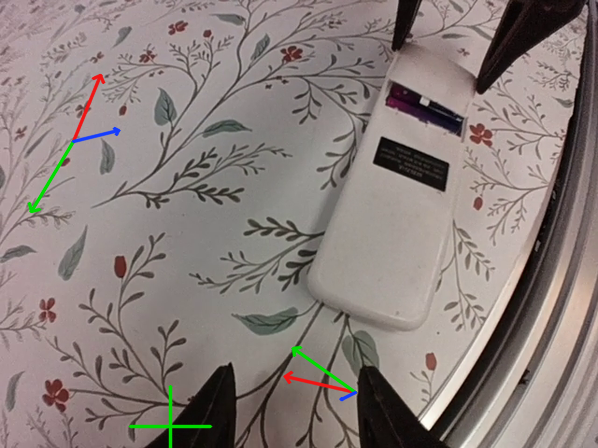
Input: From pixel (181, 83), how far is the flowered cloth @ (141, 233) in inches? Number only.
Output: 3.9
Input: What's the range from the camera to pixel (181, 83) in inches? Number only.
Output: 7.1
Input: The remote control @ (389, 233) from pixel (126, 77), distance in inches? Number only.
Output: 7.7
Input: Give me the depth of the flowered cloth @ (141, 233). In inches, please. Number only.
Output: 5.8
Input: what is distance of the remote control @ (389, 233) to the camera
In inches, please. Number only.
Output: 5.1
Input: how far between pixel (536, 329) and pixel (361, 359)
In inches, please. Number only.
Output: 4.0
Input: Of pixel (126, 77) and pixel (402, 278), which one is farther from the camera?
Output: pixel (126, 77)
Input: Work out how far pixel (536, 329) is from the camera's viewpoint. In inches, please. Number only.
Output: 5.2
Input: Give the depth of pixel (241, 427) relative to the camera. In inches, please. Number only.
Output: 4.7
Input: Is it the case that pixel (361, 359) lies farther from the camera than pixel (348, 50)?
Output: No.
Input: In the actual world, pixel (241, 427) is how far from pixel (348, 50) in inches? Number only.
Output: 8.9
